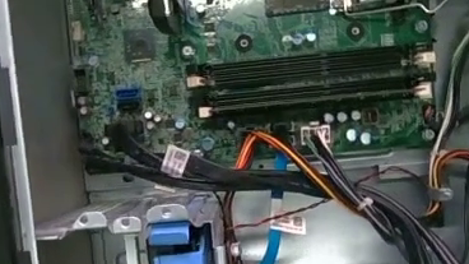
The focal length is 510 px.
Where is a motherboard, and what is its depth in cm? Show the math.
Location: (216, 22)
Opposite edges: (68, 17), (430, 17)
Span in pixels = 430 - 68 = 362 px
Real span: about 24.8 cm
Depth = focal length * real span / span in pixels = 510 * 24.8 / 362 = 34.9 cm
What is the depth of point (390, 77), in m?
0.336
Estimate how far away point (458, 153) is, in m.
0.317
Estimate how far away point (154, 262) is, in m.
0.219
